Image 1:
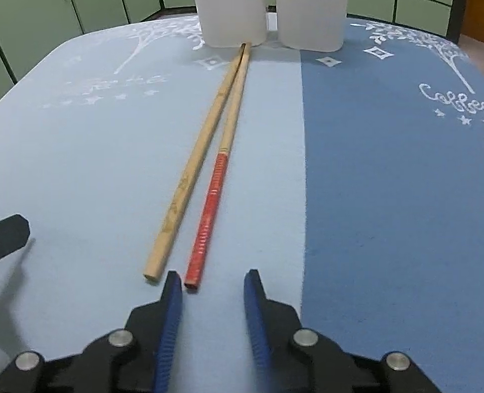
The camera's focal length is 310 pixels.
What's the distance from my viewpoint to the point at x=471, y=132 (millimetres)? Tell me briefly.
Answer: That's 184 millimetres.
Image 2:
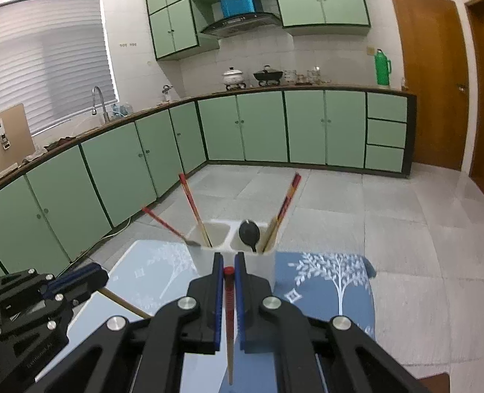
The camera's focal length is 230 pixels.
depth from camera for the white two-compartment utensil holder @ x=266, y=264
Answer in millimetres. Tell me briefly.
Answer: About 337 millimetres from the camera.
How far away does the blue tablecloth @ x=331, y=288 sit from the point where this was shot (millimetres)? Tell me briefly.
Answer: The blue tablecloth @ x=331, y=288 sits about 379 millimetres away.
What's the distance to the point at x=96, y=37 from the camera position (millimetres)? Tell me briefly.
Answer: Looks like 1477 millimetres.
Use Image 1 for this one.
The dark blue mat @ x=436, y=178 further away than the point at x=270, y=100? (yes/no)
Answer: no
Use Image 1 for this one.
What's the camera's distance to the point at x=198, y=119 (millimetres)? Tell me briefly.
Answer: 203 millimetres or so.
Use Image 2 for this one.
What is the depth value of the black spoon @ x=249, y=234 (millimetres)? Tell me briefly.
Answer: Looks like 382 millimetres.
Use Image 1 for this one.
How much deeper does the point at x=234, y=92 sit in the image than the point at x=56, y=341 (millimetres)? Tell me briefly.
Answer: About 104 millimetres further away.
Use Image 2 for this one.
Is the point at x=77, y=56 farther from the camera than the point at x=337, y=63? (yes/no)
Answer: no
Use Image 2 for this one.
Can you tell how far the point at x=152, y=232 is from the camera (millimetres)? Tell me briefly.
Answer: It's roughly 1523 millimetres from the lens.
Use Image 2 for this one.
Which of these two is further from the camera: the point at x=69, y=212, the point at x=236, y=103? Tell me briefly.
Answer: The point at x=236, y=103, by depth.
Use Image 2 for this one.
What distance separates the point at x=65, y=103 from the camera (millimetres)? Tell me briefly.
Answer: The point at x=65, y=103 sits about 1409 millimetres away.
